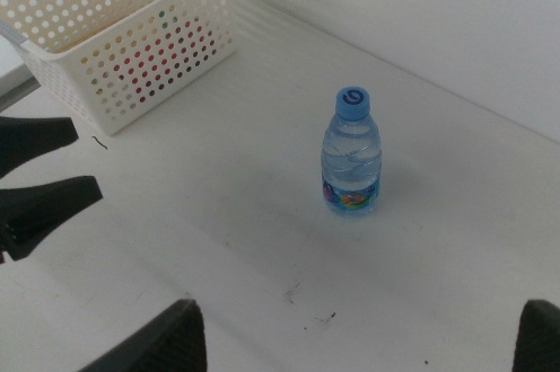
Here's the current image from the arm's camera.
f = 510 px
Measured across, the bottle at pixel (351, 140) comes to 6 centimetres.
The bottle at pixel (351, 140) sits 48 centimetres from the camera.
